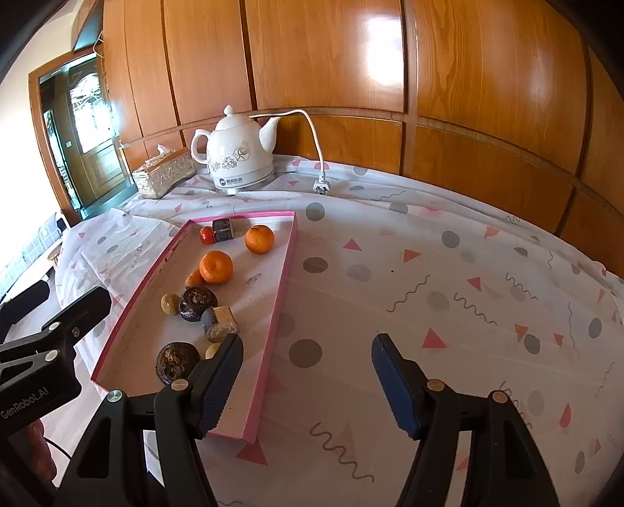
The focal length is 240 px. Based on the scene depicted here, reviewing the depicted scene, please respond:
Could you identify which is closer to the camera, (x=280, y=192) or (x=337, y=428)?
(x=337, y=428)

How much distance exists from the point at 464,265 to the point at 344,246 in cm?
18.3

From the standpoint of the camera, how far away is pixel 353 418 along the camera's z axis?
6.73 inches

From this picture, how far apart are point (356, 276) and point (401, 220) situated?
0.454ft

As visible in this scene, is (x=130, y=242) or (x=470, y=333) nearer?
(x=470, y=333)

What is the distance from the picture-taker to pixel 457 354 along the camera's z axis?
0.20 meters

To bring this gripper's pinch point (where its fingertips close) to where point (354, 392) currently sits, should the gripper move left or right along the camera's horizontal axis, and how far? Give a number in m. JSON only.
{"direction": "right", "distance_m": 0.041}

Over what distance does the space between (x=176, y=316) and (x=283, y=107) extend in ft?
1.69

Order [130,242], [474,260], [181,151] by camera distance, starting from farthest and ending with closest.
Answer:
[181,151], [130,242], [474,260]

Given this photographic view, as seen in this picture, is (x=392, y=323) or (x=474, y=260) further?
(x=474, y=260)

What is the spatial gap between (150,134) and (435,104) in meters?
1.10

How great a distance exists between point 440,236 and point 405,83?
30.2cm

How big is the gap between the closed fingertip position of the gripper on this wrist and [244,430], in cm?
8.8

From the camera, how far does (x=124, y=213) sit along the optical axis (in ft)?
1.75

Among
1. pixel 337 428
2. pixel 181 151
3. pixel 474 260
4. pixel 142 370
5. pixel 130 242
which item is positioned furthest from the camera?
pixel 181 151

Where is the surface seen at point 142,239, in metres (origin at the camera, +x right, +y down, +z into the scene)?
(-0.340, -0.067, 0.411)

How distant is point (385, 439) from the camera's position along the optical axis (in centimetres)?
15.4

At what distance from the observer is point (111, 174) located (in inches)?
106.96

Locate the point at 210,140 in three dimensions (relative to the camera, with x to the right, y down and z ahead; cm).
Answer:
(-21.6, -29.4, 44.8)

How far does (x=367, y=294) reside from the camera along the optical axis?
0.27 m

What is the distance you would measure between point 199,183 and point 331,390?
61.6 centimetres

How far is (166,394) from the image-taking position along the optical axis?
0.06 metres

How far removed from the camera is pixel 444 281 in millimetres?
280

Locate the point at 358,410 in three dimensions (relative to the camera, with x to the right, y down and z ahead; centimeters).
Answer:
(4.4, 11.7, 17.6)

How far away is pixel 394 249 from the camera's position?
32.9 centimetres

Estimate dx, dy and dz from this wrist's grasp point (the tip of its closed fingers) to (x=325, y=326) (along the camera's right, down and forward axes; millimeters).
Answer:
(18, 20, 113)

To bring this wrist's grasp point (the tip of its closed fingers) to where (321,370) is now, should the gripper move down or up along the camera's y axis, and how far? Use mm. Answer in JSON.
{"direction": "down", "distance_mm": 54}
